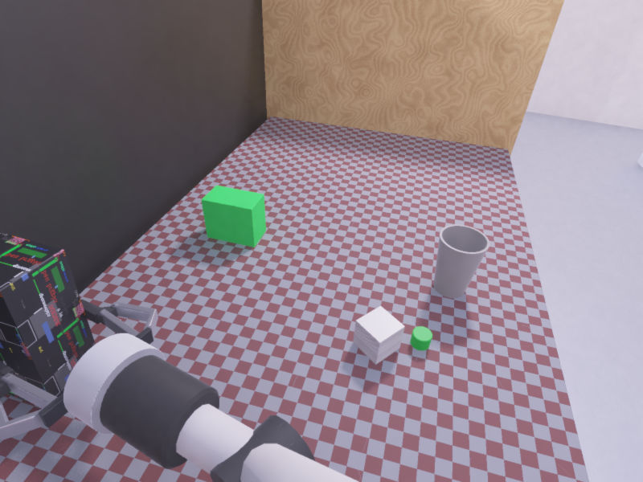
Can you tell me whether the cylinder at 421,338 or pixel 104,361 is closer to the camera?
pixel 104,361

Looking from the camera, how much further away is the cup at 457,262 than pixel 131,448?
14.4 cm

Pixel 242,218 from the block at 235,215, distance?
1.3 cm

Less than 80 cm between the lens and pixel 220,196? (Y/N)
Y

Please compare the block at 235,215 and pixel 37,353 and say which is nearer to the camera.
pixel 37,353

